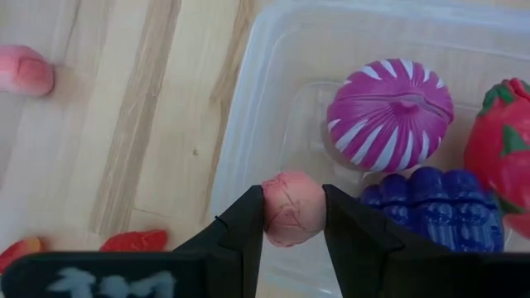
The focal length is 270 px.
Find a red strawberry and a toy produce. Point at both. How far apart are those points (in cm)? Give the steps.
Red strawberry: at (150, 240), depth ~ 15.2 cm
Toy produce: at (391, 116), depth ~ 11.2 cm
Offset in the image plane ~ 13.7 cm
Depth offset = 15.2 - 11.2 = 4.0 cm
Distance = sqrt(offset in the image plane**2 + depth offset**2) = sqrt(13.7**2 + 4.0**2) = 14.3 cm
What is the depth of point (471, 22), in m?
0.156
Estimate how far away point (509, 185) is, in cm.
11.1
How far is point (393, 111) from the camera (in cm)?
11.2
